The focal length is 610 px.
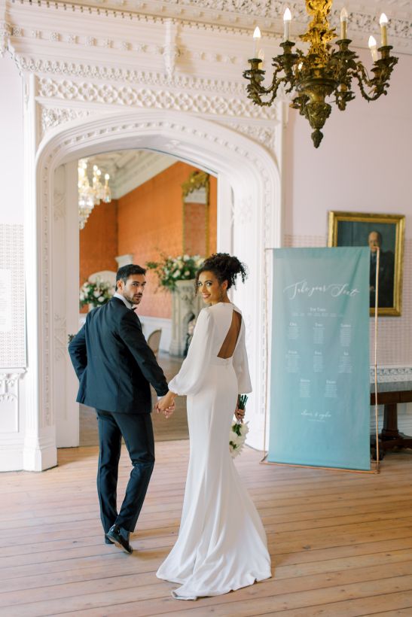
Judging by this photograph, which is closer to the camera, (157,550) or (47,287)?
(157,550)

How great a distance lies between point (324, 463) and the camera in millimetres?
6148

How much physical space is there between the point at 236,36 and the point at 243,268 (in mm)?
3869

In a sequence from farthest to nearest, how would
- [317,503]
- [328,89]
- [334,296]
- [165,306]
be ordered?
[165,306] → [334,296] → [317,503] → [328,89]

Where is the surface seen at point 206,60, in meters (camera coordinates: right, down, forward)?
(0.00, -2.67, 6.59)

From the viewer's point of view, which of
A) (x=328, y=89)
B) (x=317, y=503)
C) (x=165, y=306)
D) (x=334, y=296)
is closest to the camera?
(x=328, y=89)

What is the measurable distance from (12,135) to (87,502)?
3.56m

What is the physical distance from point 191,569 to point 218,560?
6.8 inches

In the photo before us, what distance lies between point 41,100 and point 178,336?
32.5 feet

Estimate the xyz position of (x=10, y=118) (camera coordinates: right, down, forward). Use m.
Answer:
(-1.92, -1.87, 6.02)

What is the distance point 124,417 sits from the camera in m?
3.92

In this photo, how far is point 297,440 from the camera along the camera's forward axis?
6223 mm

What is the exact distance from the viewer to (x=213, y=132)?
670 cm

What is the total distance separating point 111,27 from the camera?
624 centimetres

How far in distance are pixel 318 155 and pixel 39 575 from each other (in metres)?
5.26

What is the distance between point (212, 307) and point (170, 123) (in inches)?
140

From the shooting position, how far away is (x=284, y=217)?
691cm

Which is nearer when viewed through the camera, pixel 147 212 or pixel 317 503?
pixel 317 503

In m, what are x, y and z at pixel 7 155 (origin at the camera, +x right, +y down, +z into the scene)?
(-1.95, -1.51, 6.02)

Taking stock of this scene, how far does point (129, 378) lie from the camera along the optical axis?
3.91m

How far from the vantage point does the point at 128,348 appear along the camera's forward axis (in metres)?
3.91

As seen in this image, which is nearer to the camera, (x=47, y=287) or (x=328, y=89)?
(x=328, y=89)

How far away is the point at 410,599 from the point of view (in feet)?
11.3
